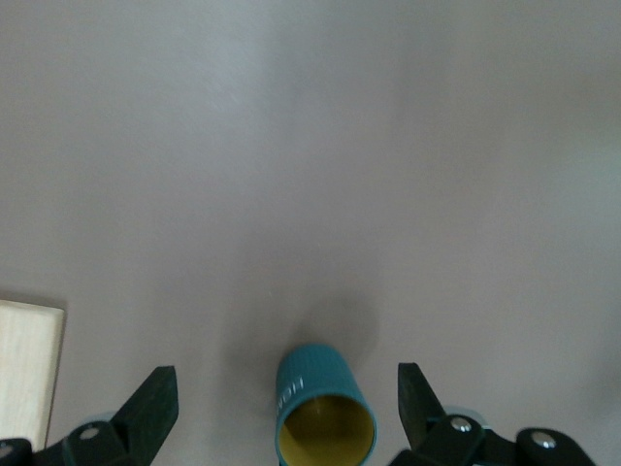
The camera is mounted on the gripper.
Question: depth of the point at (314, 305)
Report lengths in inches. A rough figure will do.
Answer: 15 inches

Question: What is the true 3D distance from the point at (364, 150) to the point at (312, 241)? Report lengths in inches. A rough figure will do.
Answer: 4 inches

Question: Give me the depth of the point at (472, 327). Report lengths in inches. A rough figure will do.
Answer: 16 inches

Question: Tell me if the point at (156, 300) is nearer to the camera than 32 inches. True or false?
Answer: true

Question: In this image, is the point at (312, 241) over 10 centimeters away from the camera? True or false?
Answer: true

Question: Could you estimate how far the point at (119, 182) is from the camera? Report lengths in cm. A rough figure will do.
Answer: 33 centimeters

